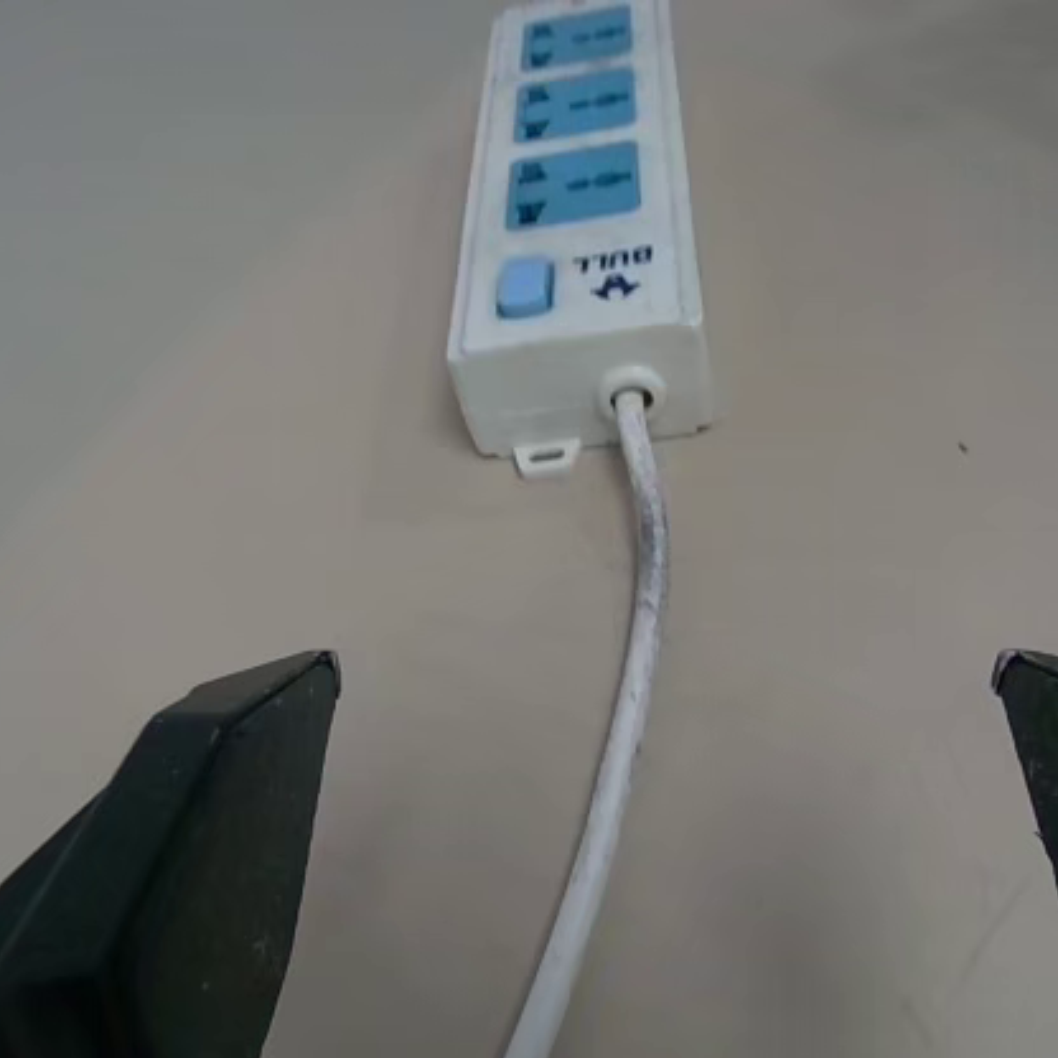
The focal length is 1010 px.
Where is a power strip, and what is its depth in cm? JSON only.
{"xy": [578, 311], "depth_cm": 21.2}
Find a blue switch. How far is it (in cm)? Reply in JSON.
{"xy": [527, 278], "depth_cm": 21.7}
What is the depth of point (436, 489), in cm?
24.4
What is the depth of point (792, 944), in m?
0.162
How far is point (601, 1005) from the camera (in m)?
0.162
